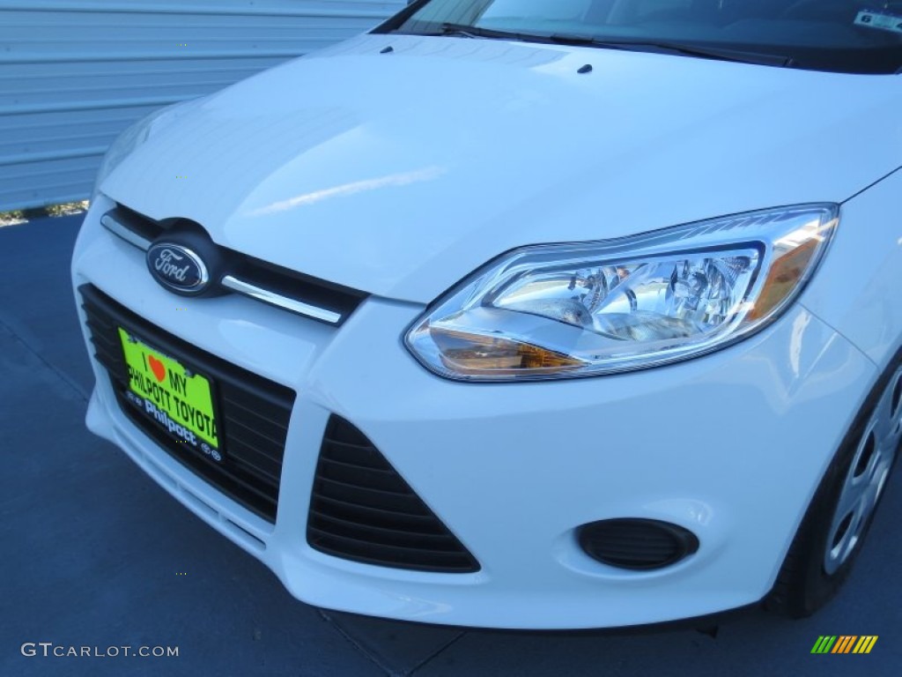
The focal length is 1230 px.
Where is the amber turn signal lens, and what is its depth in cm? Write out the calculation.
Pixel: (494, 353)
Edges: (437, 345), (580, 365)
Span in pixels = sqrt((580 - 437)^2 + (365 - 345)^2) = 144 px
Physical span ≈ 19.8 cm
Distance = focal length * physical span / span in pixels = 1230 * 19.8 / 144 = 169.1 cm
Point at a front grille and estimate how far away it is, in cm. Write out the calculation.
Pixel: (254, 269)
Edges: (111, 212), (354, 308)
Span in pixels = sqrt((354 - 111)^2 + (308 - 212)^2) = 261 px
Physical span ≈ 39.0 cm
Distance = focal length * physical span / span in pixels = 1230 * 39.0 / 261 = 183.8 cm
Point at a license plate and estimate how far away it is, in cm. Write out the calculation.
Pixel: (172, 396)
Edges: (119, 329), (220, 460)
Span in pixels = sqrt((220 - 119)^2 + (460 - 329)^2) = 165 px
Physical span ≈ 26.7 cm
Distance = focal length * physical span / span in pixels = 1230 * 26.7 / 165 = 199.0 cm
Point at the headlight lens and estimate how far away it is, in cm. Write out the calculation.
Pixel: (623, 298)
Edges: (410, 348), (824, 248)
Span in pixels = sqrt((824 - 410)^2 + (348 - 248)^2) = 426 px
Physical span ≈ 58.2 cm
Distance = focal length * physical span / span in pixels = 1230 * 58.2 / 426 = 168.0 cm
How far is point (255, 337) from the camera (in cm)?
178.4
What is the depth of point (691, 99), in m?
1.93
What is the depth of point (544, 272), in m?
1.69
